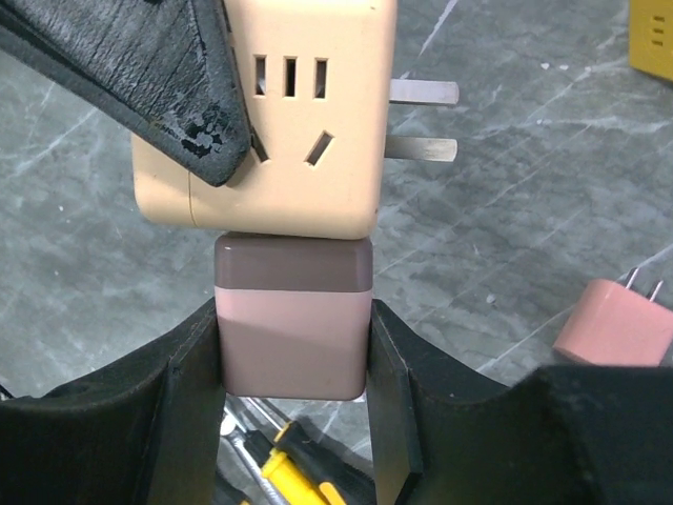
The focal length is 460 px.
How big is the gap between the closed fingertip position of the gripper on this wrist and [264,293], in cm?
3.4

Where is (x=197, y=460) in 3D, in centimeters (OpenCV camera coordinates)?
(-3.1, 4.7, 10.1)

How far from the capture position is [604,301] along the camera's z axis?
23.2cm

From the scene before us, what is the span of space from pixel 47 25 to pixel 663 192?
0.971 ft

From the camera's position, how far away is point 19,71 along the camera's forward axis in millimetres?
324

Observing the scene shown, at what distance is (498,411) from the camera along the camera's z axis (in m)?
0.045

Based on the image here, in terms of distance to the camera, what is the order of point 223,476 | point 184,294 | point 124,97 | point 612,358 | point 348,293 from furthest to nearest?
point 184,294
point 223,476
point 612,358
point 348,293
point 124,97

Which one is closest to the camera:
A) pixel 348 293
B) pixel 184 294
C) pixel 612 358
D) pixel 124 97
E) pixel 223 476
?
pixel 124 97

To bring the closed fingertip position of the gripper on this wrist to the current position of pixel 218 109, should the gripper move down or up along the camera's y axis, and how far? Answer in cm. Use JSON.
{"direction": "up", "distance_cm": 4.6}

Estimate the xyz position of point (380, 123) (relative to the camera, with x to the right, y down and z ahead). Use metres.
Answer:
(0.009, -0.028, 0.100)

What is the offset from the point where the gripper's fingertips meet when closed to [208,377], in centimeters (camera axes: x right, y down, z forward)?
(-2.0, 1.3, -3.8)

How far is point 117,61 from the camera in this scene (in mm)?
85

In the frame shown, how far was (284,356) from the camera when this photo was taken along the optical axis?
12.0cm

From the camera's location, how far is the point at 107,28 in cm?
8.3

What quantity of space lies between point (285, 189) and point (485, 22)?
0.248 metres

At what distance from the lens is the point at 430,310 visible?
0.873ft

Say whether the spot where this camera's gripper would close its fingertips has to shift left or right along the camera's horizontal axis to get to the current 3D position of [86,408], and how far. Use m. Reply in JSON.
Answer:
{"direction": "left", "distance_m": 0.019}

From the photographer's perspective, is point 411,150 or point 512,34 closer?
point 411,150

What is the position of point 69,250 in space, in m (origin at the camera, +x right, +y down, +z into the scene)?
(-0.180, -0.001, 0.299)

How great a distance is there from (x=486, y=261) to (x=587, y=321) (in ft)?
0.195

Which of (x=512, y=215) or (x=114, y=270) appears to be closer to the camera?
(x=512, y=215)

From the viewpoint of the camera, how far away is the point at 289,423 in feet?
0.855

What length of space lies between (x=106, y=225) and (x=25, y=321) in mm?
85

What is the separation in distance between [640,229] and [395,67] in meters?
0.171

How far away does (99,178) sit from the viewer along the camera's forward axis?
11.97 inches

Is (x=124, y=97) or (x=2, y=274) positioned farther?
(x=2, y=274)

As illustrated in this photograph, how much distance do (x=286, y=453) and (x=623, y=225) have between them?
227mm
